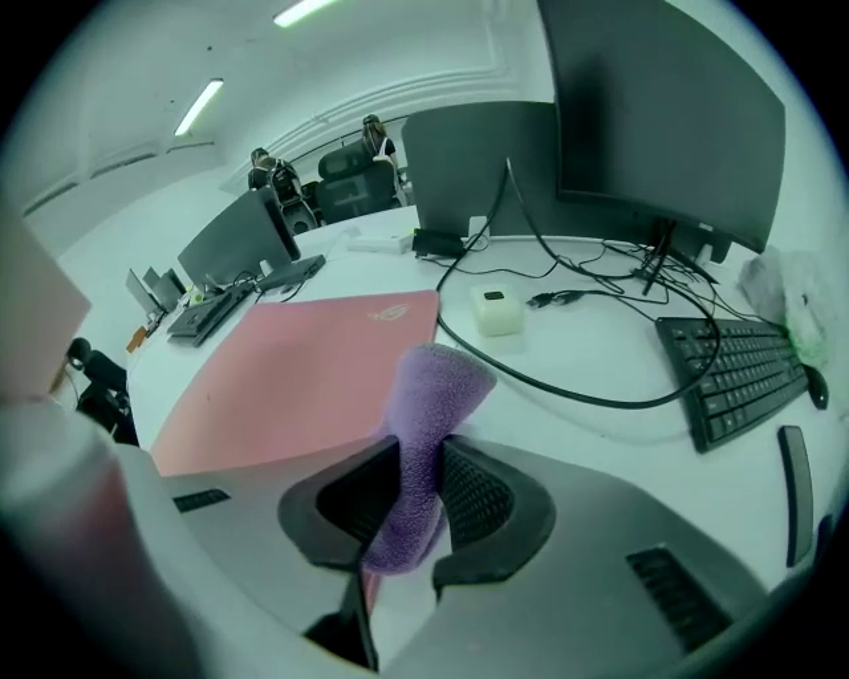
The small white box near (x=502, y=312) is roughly 0.05 meters across.
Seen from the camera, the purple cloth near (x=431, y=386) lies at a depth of 0.10 meters.
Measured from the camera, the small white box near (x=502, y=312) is 0.19 meters away.
